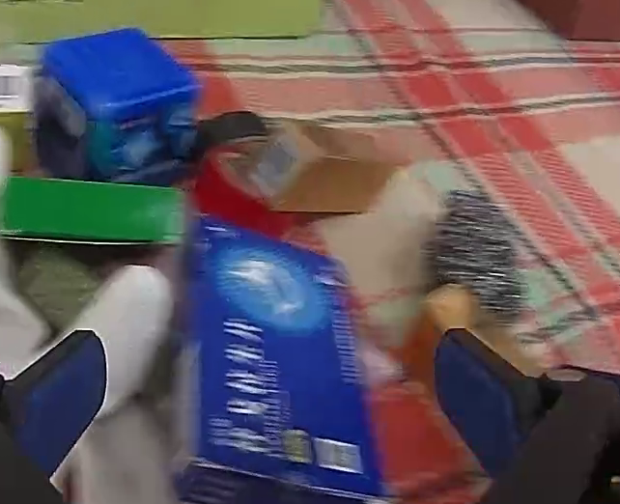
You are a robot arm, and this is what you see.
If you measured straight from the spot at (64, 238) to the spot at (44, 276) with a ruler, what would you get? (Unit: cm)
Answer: 1.8 cm.
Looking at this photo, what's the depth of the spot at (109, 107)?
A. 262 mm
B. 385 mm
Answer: A. 262 mm
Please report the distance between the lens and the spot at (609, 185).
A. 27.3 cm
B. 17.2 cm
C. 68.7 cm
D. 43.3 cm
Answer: D. 43.3 cm
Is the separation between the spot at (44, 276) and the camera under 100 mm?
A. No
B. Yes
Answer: A. No
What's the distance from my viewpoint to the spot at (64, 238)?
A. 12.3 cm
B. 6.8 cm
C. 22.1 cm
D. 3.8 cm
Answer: C. 22.1 cm
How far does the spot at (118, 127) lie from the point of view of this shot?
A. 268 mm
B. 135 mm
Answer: A. 268 mm
